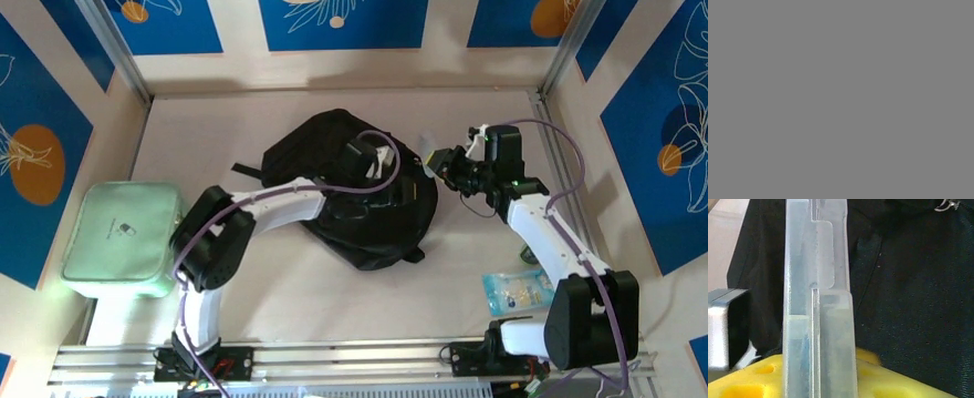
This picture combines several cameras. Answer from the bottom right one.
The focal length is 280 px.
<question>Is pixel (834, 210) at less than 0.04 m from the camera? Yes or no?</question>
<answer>no</answer>
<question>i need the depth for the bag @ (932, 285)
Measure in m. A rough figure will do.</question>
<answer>Roughly 0.21 m from the viewpoint.</answer>
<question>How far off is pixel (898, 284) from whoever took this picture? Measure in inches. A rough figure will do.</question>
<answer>Pixel (898, 284) sits about 9 in away.</answer>
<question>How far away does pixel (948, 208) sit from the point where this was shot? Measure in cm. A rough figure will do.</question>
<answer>It's roughly 20 cm from the lens.</answer>
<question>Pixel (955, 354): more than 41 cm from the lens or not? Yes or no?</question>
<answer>no</answer>
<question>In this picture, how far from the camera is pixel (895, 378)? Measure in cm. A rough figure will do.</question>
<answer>About 8 cm from the camera.</answer>
